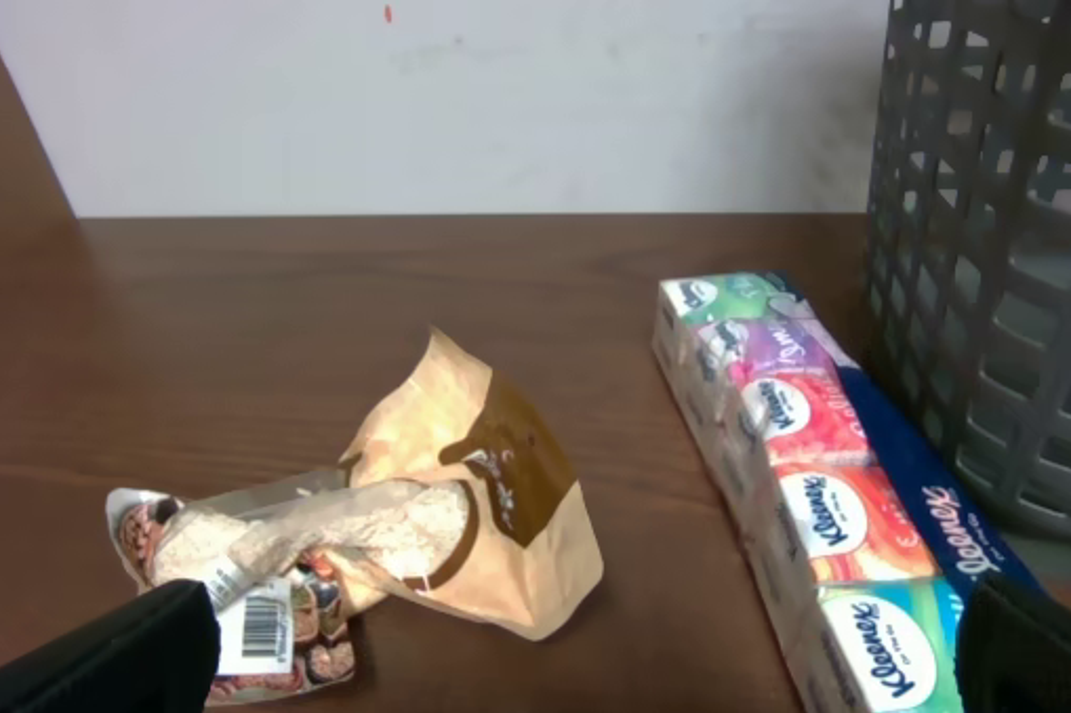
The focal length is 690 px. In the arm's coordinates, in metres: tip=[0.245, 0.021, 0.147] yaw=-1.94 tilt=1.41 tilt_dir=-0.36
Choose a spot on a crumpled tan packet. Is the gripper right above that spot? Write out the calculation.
Crumpled tan packet: at (388, 524)
Where the gripper would land: below the picture
Offset right in the picture ≈ -0.065 m
Offset up in the picture ≈ 0.132 m
Picture right, in the arm's axes = (cos(yaw), sin(yaw)) = (cos(-1.94), sin(-1.94)) = (-0.361, -0.933)
Picture up, in the arm's axes = (-sin(yaw), cos(yaw)) = (0.933, -0.361)
Move = offset right * picture right + offset up * picture up = -0.065 * (-0.361, -0.933) + 0.132 * (0.933, -0.361) = (0.147, 0.013) m
New position = tip + move = (0.245, 0.021) + (0.147, 0.013) = (0.392, 0.034) m
Distance to move = sqrt(0.147^2 + 0.013^2) = 0.148 m
Lined up (within 0.02 m)? 0.148 >= 0.02, so no
